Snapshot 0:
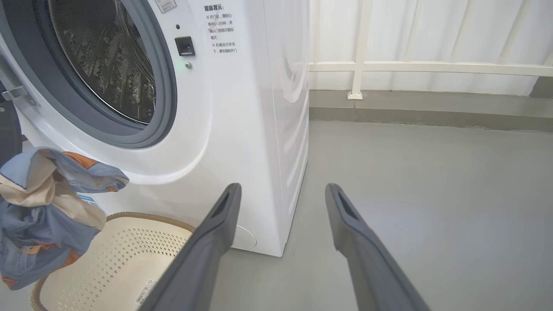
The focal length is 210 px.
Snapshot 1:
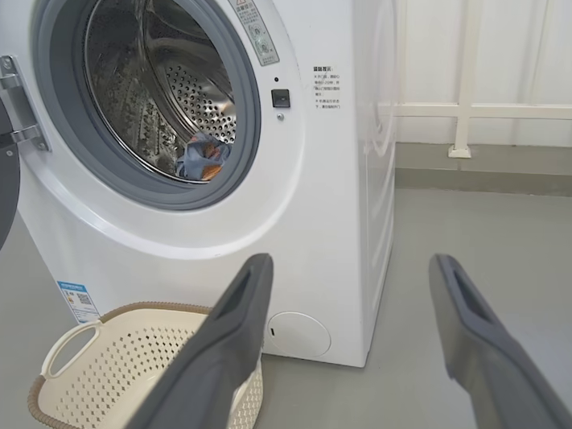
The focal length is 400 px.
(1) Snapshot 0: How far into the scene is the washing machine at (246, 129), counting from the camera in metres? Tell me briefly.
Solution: 0.275 meters, roughly.
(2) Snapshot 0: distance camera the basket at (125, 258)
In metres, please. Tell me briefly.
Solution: About 0.493 meters.
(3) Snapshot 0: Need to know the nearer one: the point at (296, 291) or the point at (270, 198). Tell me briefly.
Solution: The point at (270, 198), it seems.
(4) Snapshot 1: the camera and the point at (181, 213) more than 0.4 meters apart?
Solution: yep
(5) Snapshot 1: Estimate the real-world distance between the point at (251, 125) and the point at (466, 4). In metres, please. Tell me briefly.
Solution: It's about 0.851 meters.
